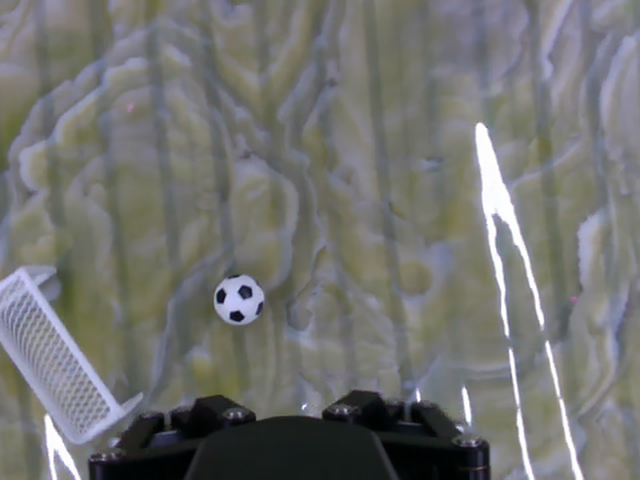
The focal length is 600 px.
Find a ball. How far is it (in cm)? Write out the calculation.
Pixel: (239, 294)
Opposite edges: (221, 282), (256, 317)
Apparent size = sqrt((256 - 221)^2 + (317 - 282)^2) = 49 px
True size ≈ 3.4 cm
Distance = focal length * true size / apparent size = 600 * 3.4 / 49 = 41.6 cm
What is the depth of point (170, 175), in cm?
44.4
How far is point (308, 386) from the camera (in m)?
0.447
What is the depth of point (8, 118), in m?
0.442
